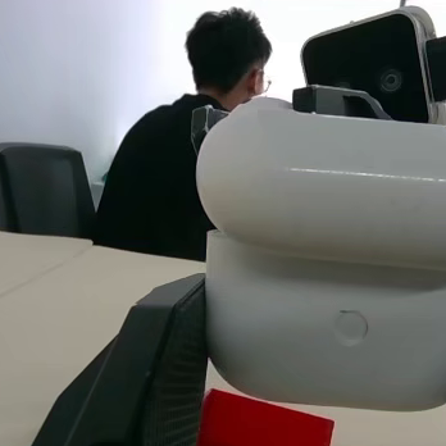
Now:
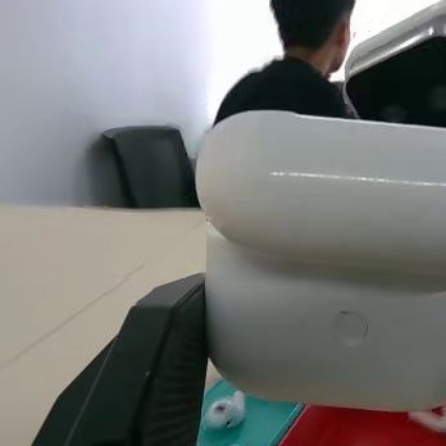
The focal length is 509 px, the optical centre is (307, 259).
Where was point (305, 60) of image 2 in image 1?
[218, 99]
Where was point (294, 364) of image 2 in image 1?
moved
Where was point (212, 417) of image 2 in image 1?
out of view
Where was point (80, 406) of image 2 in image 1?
on the gripper
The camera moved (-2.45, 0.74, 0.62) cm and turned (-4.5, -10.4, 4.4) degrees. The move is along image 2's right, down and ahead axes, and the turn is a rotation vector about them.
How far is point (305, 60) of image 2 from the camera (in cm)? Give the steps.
Match in image 1: (218, 99)
Lens distortion: small
Without the rotation = (218, 99) rotated by (4.5, 10.4, -4.4) degrees = (296, 61)
Shift in x = 296 − 305 = -9 px, too small to triangulate
Depth ≈ 100.5 cm
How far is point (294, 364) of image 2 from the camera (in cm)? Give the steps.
Match in image 1: it moved, so can't triangulate
Depth ≈ 8.9 cm
